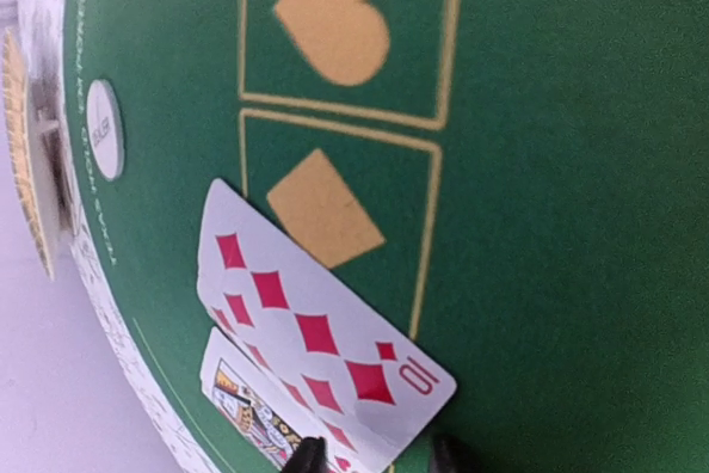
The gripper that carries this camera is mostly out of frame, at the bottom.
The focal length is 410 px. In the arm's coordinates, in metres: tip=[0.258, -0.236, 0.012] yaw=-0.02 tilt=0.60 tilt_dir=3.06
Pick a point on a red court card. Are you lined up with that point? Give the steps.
Red court card: pixel (245, 403)
Spot straight below the gripper: (397, 434)
Error right in the picture ≈ -0.070 m
Error up in the picture ≈ -0.031 m (as if seen from straight overhead; perspective puts the point's pixel above the landing spot)
Picture right, in the arm's axes = (cos(yaw), sin(yaw)) = (cos(-0.02), sin(-0.02)) = (1.000, -0.020)
Picture up, in the arm's axes = (-sin(yaw), cos(yaw)) = (0.020, 1.000)
Move = error right × picture right + error up × picture up = -0.070 × (1.000, -0.020) + (-0.031) × (0.020, 1.000) = (-0.071, -0.030) m
Target = tip + move = (0.258, -0.236) + (-0.071, -0.030) = (0.187, -0.266) m
Length of the move = √((-0.071)² + (-0.030)²) = 0.077 m
Lined up (within 0.02 m)? 0.077 ≥ 0.02, so no
